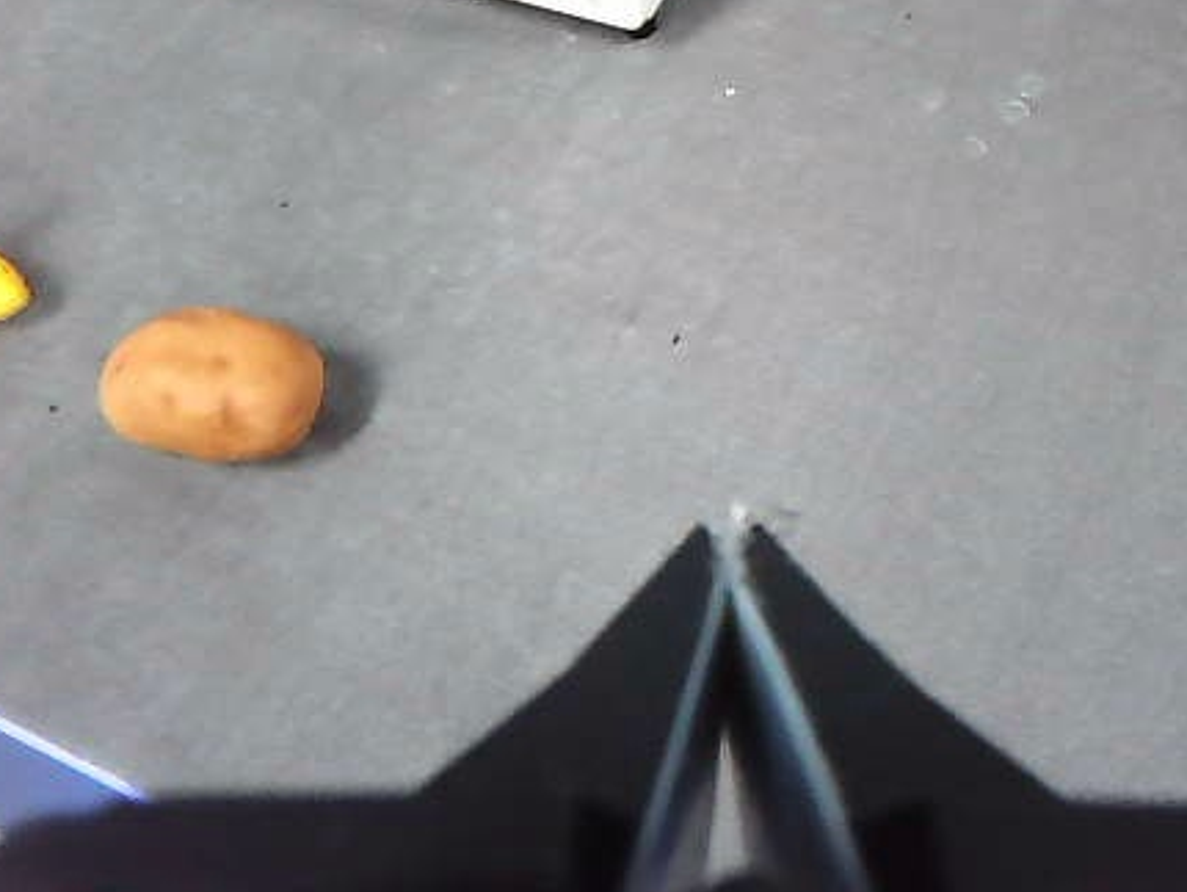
How much is the width of the potato (millimetres)?
62 mm.

how long the potato is (millimetres)?
88 mm.

Tell me how far into the scene the potato sits, measured from the camera. (Unit: millimetres)
500 mm.

